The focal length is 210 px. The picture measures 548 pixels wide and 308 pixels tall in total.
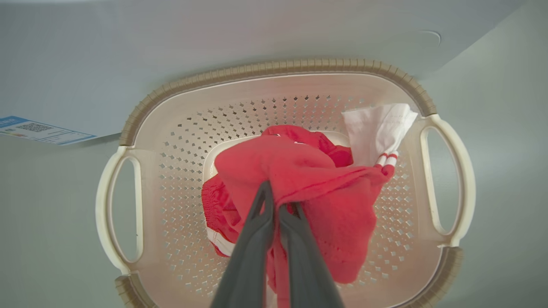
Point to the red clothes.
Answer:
(308, 171)

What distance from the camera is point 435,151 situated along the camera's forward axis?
372 mm

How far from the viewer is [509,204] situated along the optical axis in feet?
1.286

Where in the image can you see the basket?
(274, 69)

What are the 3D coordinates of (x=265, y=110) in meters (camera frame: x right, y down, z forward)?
(-0.010, -0.062, 0.233)

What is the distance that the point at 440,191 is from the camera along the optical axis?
14.61 inches

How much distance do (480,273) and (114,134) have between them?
24.98 inches

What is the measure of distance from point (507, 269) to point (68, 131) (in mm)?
718

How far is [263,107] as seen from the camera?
0.228 meters

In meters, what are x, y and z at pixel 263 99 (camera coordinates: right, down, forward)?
(-0.012, -0.068, 0.215)

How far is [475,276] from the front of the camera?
14.54 inches

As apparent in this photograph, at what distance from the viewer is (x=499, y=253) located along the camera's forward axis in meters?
0.382

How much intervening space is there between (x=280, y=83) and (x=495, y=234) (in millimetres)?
503

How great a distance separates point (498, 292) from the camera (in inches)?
14.69

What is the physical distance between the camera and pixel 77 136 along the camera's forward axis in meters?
0.215
